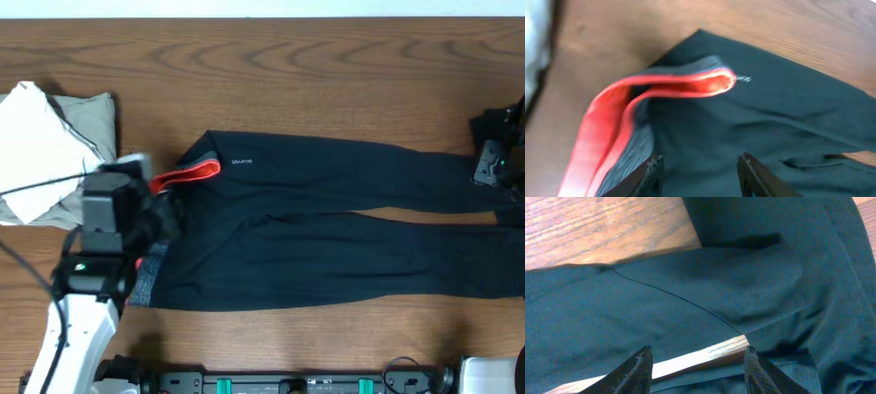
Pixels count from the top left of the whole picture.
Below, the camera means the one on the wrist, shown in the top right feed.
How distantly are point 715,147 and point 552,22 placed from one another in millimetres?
249

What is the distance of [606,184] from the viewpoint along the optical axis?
0.18 m

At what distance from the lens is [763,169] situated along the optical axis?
0.07m

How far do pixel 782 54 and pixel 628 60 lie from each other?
0.27 metres

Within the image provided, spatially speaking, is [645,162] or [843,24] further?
[843,24]

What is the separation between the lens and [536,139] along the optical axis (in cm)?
17.5

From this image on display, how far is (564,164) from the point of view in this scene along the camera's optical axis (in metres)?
0.18

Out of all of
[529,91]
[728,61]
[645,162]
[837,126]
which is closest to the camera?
[645,162]

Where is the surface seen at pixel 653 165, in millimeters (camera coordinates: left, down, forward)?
(21, 29, 78)

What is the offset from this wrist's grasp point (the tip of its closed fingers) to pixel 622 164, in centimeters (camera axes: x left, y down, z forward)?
(8.7, 3.9, 10.0)

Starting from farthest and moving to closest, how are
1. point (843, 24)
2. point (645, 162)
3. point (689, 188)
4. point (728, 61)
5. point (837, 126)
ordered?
point (843, 24) > point (837, 126) > point (728, 61) > point (689, 188) > point (645, 162)

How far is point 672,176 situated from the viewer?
21.0 centimetres

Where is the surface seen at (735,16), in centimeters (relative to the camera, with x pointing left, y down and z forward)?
(-5.8, -14.4, 31.1)

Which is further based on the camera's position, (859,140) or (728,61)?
(859,140)

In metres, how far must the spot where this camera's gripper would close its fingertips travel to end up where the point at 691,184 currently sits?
0.14

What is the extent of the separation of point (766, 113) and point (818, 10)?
12.20 inches

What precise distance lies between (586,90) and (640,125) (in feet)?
0.24

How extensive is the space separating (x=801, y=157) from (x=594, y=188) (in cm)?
29.3

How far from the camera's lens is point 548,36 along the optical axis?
0.628 feet

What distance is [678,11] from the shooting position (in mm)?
271

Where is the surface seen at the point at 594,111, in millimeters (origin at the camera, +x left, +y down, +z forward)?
(112, 13, 186)

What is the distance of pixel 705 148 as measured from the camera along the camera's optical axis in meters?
0.23

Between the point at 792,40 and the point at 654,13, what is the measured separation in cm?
26.6

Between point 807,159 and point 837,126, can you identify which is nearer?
point 807,159

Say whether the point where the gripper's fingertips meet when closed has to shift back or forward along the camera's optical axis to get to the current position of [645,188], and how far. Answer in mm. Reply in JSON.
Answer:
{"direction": "back", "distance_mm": 26}

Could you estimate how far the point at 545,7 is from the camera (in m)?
0.18

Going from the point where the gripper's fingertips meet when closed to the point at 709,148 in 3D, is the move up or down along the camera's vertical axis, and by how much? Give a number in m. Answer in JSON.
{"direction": "down", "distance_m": 0.031}
